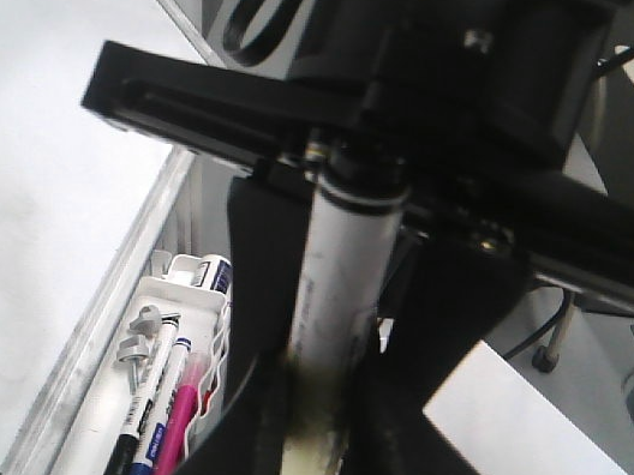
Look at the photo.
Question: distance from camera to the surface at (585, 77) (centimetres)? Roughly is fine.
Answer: 12 centimetres

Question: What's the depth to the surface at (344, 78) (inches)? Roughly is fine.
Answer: 5 inches

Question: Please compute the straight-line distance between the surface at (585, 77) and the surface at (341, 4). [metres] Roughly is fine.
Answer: 0.05 metres

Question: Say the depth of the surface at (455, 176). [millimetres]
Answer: 122 millimetres

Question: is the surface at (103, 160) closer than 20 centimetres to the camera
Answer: no

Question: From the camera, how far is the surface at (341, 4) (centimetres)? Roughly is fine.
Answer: 13 centimetres

